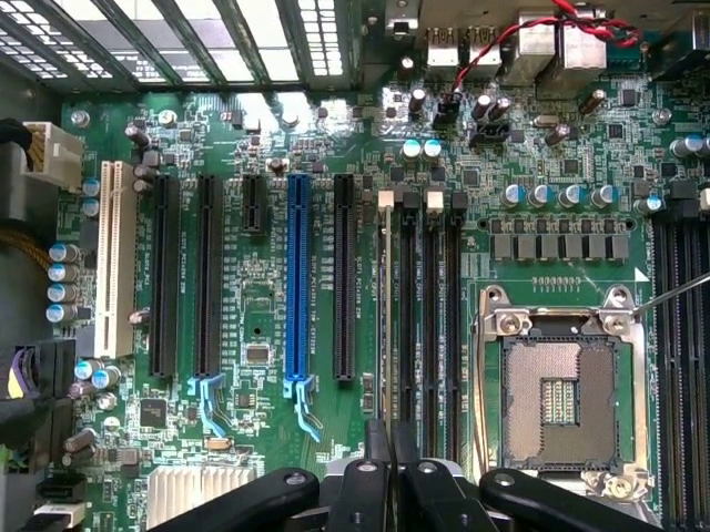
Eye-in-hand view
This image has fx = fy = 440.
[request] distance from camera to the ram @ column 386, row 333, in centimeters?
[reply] 19.4 cm
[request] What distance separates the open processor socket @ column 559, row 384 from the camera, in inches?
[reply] 7.6 in
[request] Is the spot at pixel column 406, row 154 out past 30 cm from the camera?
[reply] no
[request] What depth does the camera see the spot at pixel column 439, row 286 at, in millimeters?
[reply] 197 mm
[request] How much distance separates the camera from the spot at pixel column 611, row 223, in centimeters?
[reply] 19.7 cm
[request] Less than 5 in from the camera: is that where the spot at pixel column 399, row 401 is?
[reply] no
